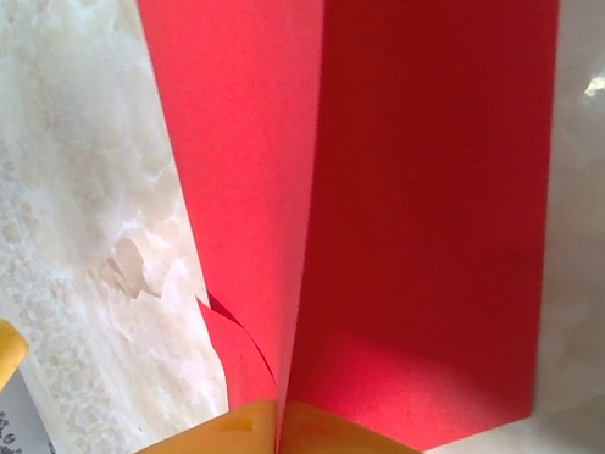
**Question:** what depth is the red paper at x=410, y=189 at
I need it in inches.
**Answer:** 3 in

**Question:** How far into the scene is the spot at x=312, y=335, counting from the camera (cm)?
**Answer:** 11 cm

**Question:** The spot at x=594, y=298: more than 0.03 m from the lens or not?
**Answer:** yes

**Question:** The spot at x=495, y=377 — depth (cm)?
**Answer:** 8 cm

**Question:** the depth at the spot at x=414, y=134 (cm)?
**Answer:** 8 cm

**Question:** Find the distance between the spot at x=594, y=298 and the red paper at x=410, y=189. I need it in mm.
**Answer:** 32 mm

